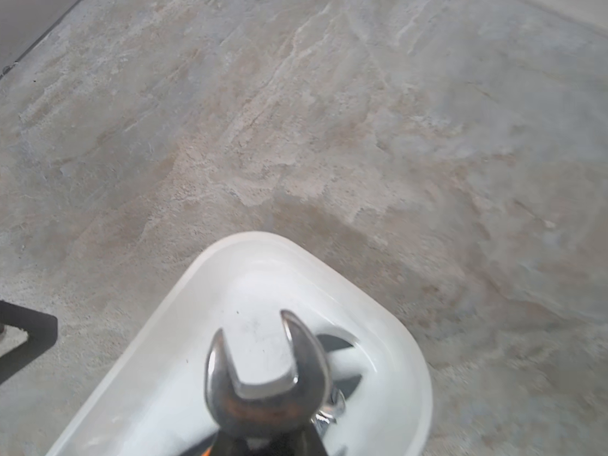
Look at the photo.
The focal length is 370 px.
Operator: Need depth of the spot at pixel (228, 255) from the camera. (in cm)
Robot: 25.6cm.
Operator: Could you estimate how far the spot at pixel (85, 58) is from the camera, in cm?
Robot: 38.5cm.
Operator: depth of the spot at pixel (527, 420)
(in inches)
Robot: 10.4in.
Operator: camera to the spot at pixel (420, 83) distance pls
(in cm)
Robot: 35.0cm.
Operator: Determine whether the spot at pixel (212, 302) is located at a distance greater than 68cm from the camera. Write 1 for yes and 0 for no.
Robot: 0
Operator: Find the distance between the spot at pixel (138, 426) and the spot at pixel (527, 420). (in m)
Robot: 0.272m.
